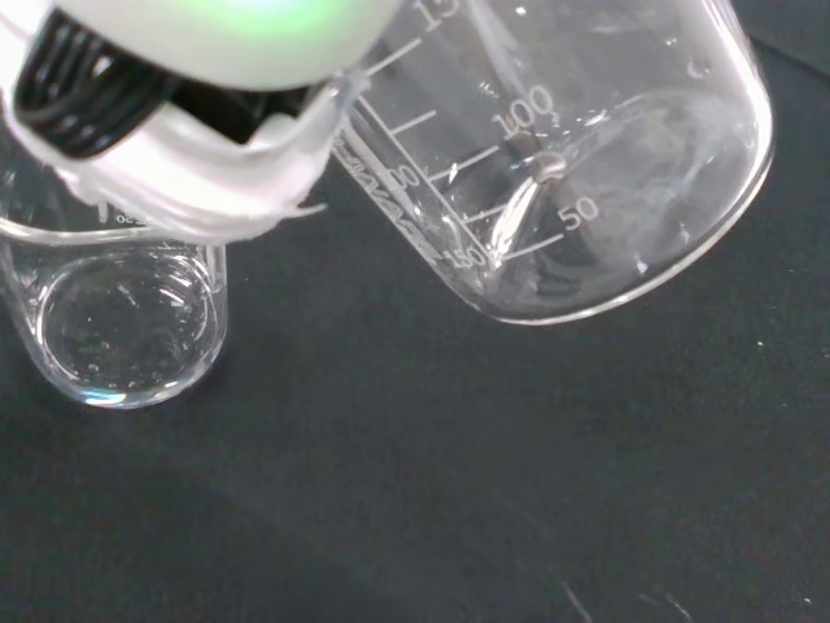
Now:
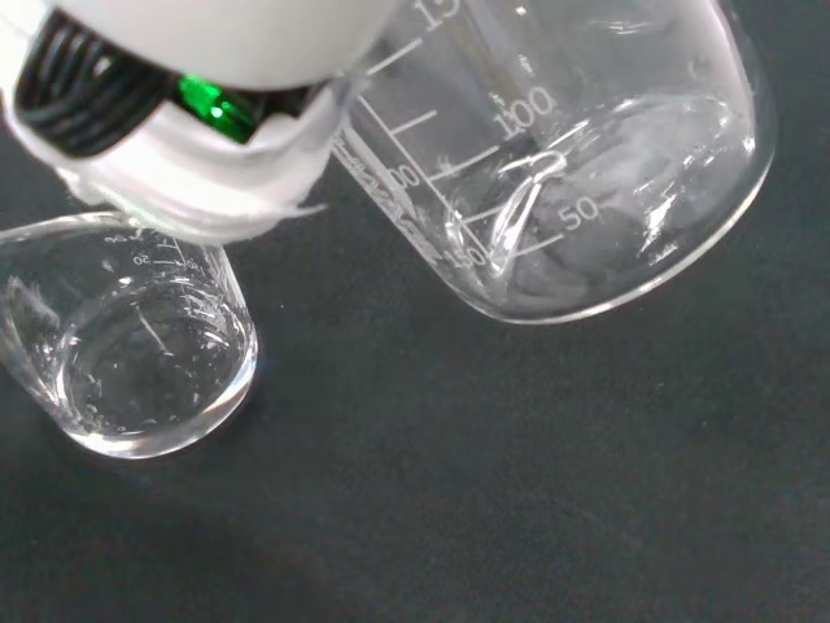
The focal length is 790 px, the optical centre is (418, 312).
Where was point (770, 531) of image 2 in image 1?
[627, 517]
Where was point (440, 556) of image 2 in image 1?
[377, 516]
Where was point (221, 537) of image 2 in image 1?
[190, 486]
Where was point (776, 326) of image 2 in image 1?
[649, 353]
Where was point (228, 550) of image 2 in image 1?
[198, 497]
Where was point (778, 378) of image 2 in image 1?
[646, 396]
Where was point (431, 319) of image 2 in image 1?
[379, 311]
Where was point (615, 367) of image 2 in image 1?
[526, 373]
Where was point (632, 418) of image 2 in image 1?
[535, 417]
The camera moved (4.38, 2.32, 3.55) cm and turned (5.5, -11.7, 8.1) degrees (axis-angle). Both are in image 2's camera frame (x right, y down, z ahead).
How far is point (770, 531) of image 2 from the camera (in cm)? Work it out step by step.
Match in image 1: (627, 517)
Lens distortion: small
With the camera's turn undone = (627, 517) rotated by (-5.5, 11.7, -8.1) degrees = (858, 574)
Shift in x = 858 - 770 = 88 px
Pixels from centre = 858 - 418 = 440 px
Depth = (focal length * move right - pixels from centre * move ahead) / shift = (790 * 4.38 - 440 * 3.55) / 88 = (3460.2 - 1562) / 88 = 1898.2 / 88 = 21.6 cm
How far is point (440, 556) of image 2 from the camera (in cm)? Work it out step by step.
Match in image 1: (377, 516)
Lens distortion: small
With the camera's turn undone = (377, 516) rotated by (-5.5, 11.7, -8.1) degrees = (576, 595)
Shift in x = 576 - 440 = 136 px
Pixels from centre = 576 - 418 = 158 px
Depth = (focal length * move right - pixels from centre * move ahead) / shift = (790 * 4.38 - 158 * 3.55) / 136 = (3460.2 - 560.9) / 136 = 2899.3 / 136 = 21.3 cm
